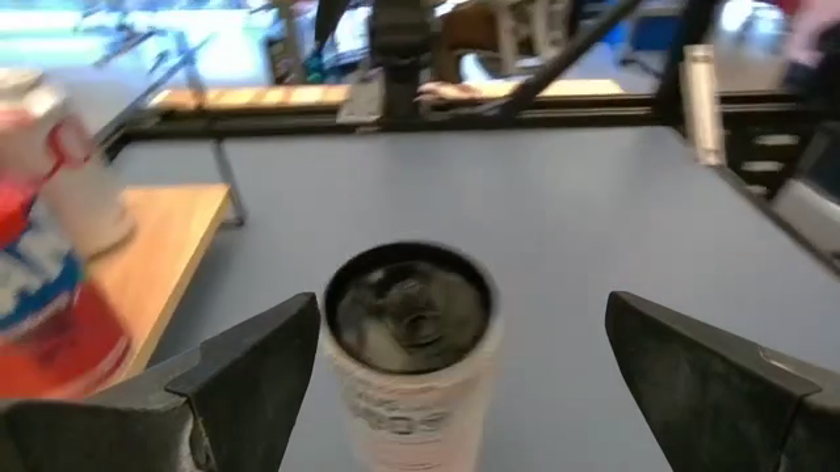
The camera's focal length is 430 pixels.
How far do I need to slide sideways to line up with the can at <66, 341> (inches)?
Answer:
left by 7.5 in
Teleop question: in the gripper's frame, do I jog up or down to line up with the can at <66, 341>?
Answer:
down
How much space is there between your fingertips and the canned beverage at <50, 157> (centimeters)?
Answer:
31.4 cm
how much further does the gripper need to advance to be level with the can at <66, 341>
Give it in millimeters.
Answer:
84 mm
